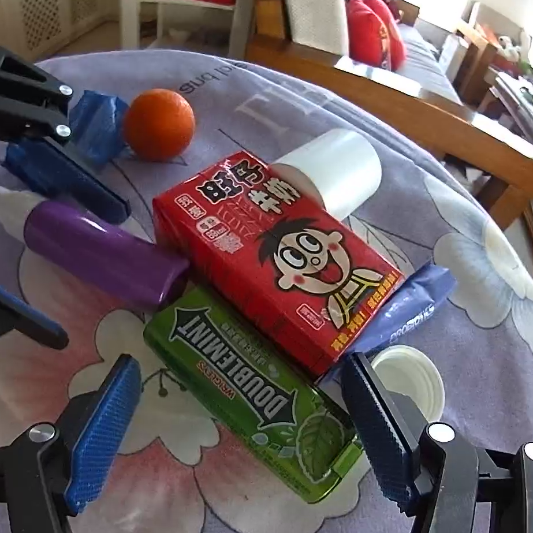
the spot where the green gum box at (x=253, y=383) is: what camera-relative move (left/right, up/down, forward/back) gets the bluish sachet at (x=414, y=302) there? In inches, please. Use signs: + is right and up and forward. (-2.8, -0.9, -1.2)
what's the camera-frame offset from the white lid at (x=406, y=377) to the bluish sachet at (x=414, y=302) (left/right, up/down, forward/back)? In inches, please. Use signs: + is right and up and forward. (0.5, 1.1, 0.7)
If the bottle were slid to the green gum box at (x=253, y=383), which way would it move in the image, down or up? down
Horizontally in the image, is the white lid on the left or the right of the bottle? right
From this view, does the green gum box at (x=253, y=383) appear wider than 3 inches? no
